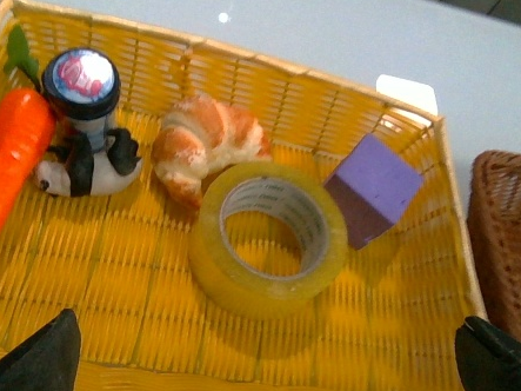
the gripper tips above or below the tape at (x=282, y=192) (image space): below
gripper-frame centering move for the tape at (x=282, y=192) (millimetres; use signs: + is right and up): (38, -82)
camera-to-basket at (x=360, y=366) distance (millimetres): 345
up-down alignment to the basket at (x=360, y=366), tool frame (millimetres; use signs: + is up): -189
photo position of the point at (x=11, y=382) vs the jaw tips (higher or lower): lower
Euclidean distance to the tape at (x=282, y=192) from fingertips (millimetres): 258
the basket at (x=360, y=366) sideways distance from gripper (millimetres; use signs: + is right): 95
